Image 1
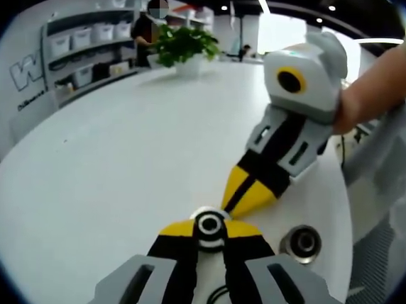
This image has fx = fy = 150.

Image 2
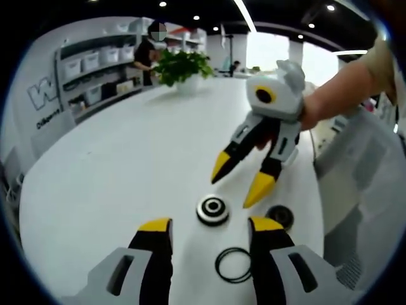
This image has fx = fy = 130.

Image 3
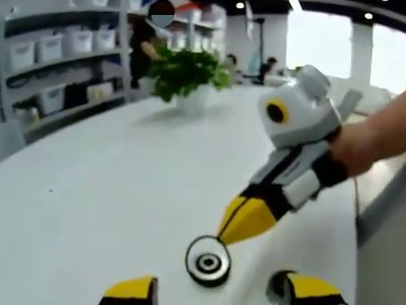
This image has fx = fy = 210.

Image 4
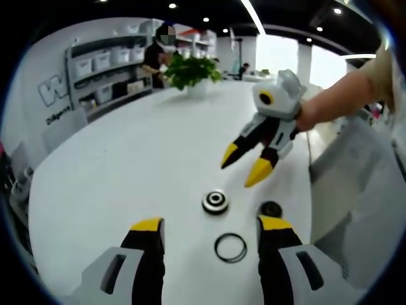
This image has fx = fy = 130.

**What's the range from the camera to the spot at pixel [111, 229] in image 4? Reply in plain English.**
It's 0.170 m away.

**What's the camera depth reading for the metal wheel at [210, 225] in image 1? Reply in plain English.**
About 0.123 m from the camera.

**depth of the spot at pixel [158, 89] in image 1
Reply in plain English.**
Around 0.549 m.

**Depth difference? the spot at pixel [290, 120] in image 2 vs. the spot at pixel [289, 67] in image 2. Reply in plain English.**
About 0.041 m further away.

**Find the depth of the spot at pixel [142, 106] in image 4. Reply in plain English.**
0.767 m from the camera.

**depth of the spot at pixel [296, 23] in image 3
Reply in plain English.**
4.179 m or so.

